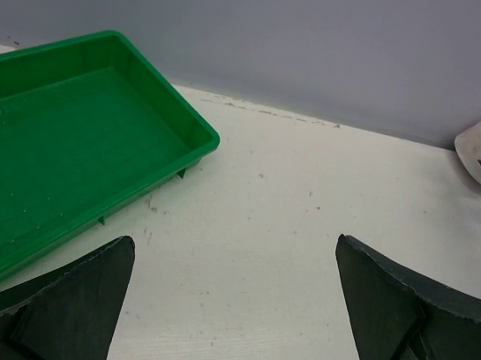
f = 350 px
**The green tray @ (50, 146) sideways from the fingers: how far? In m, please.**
Just about 0.261 meters to the left.

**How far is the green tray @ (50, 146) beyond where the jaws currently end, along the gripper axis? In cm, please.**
About 25.4 centimeters along the axis.

